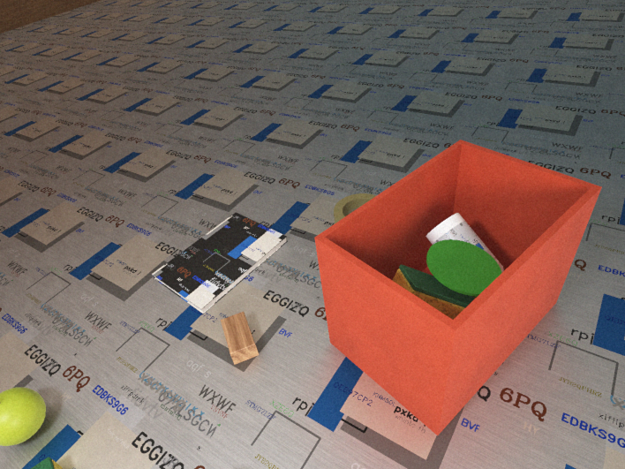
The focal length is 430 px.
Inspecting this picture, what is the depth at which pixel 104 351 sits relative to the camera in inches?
27.70

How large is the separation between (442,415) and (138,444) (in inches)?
15.99

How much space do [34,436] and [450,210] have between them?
0.72 metres

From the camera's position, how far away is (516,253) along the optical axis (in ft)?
2.22

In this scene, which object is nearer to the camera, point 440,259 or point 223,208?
point 440,259

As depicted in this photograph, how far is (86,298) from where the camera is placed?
0.81m

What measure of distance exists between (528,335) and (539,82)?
93.4 centimetres

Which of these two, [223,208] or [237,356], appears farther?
[223,208]

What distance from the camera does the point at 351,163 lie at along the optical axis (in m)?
1.06

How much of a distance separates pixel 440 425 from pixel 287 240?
1.486ft

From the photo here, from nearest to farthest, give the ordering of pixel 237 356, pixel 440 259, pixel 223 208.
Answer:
pixel 440 259 → pixel 237 356 → pixel 223 208

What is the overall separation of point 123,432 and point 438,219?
0.57m

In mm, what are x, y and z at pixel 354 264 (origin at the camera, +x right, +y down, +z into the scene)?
(47, 34, 485)

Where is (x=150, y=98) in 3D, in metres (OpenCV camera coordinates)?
(-0.594, -0.498, 1.554)

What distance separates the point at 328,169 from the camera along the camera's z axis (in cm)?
105.0

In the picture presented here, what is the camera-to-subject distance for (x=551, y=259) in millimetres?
528

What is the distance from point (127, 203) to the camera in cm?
103.8

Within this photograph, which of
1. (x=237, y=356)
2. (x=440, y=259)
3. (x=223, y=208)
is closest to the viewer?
(x=440, y=259)

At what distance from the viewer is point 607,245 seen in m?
0.76

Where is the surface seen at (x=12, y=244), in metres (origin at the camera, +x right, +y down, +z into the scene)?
(-0.689, 0.022, 0.965)

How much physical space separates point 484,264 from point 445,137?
0.62 m

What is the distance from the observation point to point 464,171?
673 millimetres
